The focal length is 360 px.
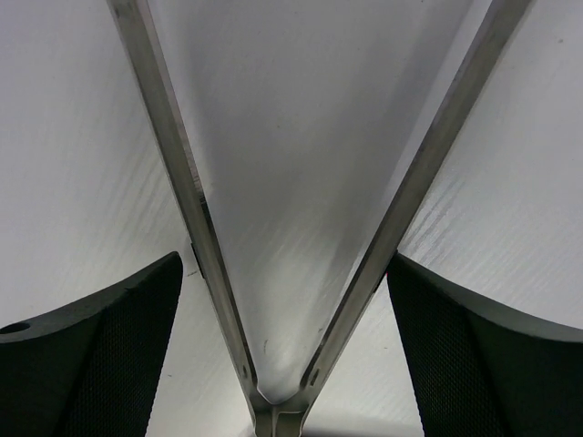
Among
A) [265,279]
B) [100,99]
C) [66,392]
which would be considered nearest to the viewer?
[66,392]

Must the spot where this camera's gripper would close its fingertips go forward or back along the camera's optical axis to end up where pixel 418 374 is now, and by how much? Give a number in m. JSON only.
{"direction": "back", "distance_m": 0.034}

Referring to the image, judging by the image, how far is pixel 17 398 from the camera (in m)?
0.060

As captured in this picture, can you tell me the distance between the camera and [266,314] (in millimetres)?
164

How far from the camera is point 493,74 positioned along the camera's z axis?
0.391ft

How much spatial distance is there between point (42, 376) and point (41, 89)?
0.107 m

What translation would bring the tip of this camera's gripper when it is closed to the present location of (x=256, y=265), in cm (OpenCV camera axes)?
(-1.2, 0.1, 0.4)

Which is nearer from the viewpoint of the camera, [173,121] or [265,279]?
[173,121]

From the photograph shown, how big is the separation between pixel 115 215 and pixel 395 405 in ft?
0.543

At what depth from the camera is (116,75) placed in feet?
0.406

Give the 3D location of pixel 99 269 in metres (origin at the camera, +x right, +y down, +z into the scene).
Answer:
(-0.085, 0.021, 0.157)

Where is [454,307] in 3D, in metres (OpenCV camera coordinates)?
(0.042, 0.022, 0.091)

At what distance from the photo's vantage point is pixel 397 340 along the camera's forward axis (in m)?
0.167

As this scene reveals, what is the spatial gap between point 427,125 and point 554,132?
45mm

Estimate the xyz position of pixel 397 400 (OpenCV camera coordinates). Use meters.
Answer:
(0.054, 0.093, 0.184)

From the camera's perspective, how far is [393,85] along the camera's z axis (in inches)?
4.79

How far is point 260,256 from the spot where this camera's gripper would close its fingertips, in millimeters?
11

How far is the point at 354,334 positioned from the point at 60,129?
5.87 inches

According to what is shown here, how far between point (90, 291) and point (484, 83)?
181mm

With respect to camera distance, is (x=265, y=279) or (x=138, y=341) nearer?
(x=138, y=341)

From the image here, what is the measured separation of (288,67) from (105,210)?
0.303ft

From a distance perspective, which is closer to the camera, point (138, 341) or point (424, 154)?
point (138, 341)

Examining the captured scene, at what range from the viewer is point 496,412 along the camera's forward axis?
0.074 m

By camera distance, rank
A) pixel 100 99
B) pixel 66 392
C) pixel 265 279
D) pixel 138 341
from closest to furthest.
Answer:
pixel 66 392 → pixel 138 341 → pixel 100 99 → pixel 265 279

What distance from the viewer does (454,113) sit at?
0.125m

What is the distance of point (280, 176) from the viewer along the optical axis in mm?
137

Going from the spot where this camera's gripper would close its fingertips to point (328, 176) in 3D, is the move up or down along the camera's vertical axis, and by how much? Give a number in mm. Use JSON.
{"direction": "up", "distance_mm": 35}
